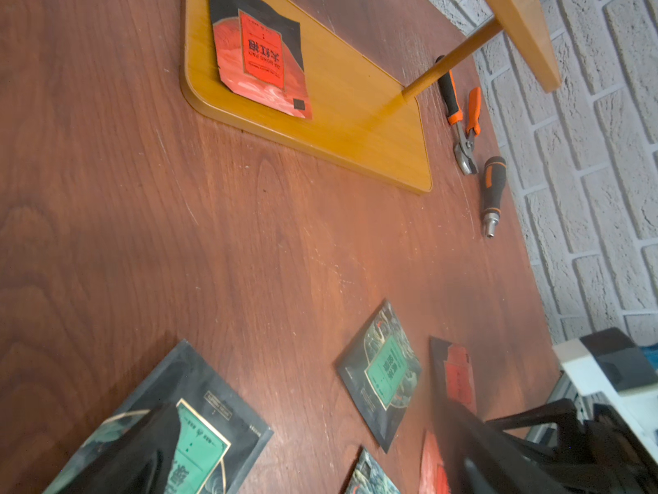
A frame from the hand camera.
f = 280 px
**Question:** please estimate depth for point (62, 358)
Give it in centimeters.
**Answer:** Approx. 11.5 cm.

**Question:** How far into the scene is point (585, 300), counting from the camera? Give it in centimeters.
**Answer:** Approx. 59.8 cm.

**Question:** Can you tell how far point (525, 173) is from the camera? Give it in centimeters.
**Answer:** Approx. 65.6 cm.

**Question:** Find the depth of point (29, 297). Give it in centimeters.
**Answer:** Approx. 11.2 cm.

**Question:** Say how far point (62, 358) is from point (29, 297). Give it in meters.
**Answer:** Approx. 0.029 m.

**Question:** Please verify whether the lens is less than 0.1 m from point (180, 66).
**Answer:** No.

